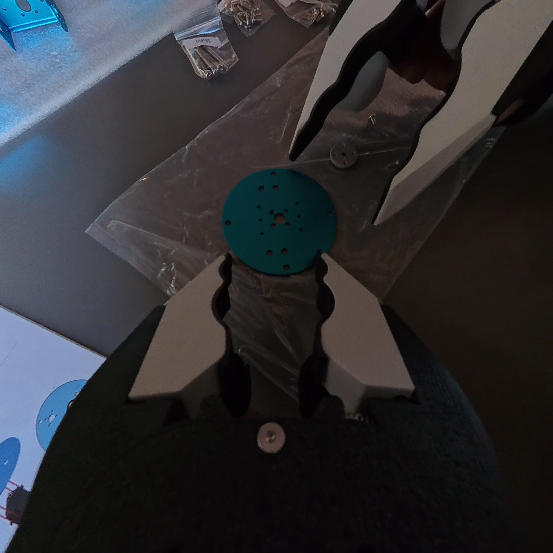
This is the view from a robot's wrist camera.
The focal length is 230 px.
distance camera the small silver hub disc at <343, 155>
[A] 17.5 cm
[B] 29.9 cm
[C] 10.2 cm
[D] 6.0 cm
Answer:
A
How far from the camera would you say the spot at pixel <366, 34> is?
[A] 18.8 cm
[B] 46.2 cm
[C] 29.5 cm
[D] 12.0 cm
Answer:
D
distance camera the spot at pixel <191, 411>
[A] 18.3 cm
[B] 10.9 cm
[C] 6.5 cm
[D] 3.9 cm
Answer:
C
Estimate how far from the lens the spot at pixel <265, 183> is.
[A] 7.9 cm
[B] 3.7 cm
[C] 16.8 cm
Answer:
C
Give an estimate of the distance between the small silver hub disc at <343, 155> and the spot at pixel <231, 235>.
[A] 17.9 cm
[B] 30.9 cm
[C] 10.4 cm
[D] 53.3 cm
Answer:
C
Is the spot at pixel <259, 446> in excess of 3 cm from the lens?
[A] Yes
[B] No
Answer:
A
